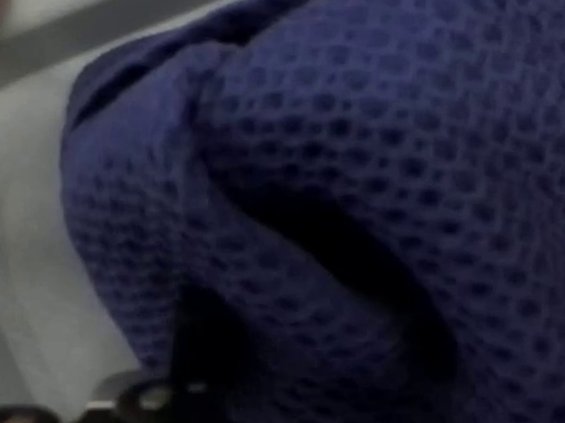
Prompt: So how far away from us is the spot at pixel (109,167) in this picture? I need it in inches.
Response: Around 5.7 in.

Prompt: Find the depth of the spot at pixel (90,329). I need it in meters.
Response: It's 0.222 m away.

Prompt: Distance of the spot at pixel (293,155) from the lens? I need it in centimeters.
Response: 12.9 cm from the camera.

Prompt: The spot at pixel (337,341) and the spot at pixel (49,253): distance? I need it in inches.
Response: Around 4.3 in, point to point.

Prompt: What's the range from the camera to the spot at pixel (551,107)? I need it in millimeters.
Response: It's 134 mm away.

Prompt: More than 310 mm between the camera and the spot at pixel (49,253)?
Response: No.

